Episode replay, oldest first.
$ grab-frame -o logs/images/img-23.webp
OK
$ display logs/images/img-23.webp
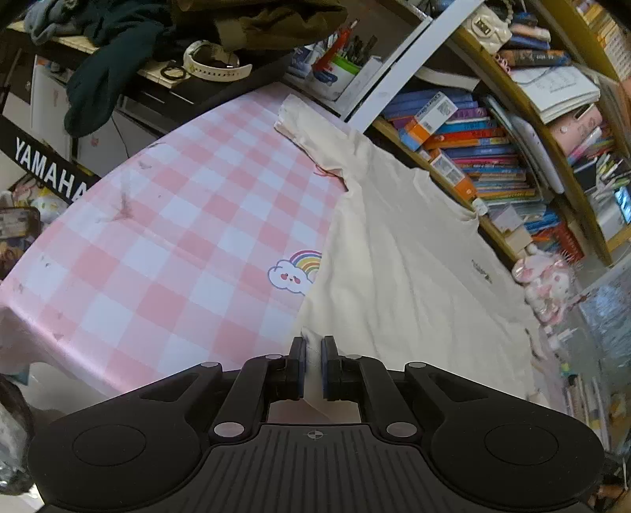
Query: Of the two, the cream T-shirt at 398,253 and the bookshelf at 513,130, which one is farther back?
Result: bookshelf
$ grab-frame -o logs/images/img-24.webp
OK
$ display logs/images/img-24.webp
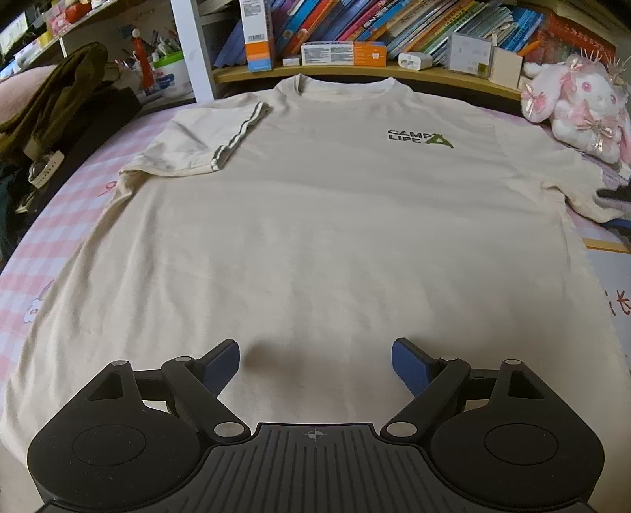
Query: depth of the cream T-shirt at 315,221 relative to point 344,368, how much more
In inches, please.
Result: 2.7
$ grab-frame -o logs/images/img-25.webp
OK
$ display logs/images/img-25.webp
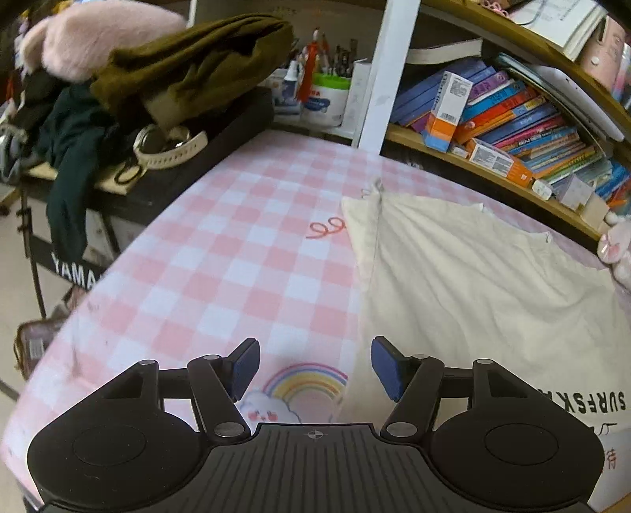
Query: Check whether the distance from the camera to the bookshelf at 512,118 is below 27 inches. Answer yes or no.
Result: Yes
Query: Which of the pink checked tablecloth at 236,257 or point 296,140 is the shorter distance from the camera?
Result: pink checked tablecloth at 236,257
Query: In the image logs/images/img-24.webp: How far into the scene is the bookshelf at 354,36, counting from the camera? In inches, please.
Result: 15.7
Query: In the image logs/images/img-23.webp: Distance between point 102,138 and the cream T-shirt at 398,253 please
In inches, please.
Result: 30.4
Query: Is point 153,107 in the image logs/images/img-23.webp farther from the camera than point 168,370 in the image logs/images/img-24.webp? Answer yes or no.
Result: Yes
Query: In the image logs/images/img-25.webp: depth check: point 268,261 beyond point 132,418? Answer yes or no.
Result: Yes
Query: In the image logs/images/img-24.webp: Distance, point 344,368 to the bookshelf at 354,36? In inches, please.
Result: 20.9
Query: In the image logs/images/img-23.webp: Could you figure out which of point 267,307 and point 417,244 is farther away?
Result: point 417,244
